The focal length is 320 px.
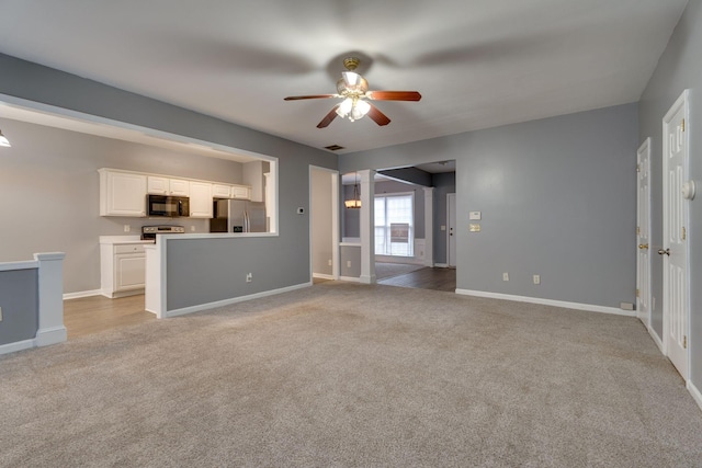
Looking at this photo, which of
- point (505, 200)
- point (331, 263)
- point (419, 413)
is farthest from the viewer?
point (331, 263)

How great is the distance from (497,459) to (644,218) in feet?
11.5

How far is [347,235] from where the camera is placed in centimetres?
1142

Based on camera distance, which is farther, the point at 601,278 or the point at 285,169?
the point at 285,169

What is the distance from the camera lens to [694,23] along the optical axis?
207cm

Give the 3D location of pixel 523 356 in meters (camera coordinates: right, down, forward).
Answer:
(1.45, 1.03, 2.72)

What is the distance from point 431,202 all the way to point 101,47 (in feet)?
25.4

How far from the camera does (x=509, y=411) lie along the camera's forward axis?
1.91 m

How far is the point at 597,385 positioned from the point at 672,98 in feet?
7.49

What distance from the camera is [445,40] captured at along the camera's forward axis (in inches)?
104

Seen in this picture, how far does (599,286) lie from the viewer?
4.19m

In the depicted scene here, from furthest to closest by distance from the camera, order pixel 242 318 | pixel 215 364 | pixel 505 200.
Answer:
pixel 505 200 > pixel 242 318 > pixel 215 364

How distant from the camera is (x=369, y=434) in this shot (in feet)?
5.59

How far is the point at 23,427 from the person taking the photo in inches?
69.9

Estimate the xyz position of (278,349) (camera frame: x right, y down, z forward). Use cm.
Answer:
(-66, 104, 292)

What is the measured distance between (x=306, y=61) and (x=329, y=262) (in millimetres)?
4692

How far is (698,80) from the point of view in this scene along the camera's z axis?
2002mm

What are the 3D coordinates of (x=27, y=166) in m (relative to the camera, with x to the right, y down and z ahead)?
(-4.80, -1.01, 4.82)

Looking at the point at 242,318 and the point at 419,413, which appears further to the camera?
the point at 242,318

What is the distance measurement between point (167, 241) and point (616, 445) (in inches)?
175

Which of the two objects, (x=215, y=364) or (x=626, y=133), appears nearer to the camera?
(x=215, y=364)

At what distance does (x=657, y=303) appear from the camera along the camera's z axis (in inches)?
120

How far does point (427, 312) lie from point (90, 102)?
14.6 ft
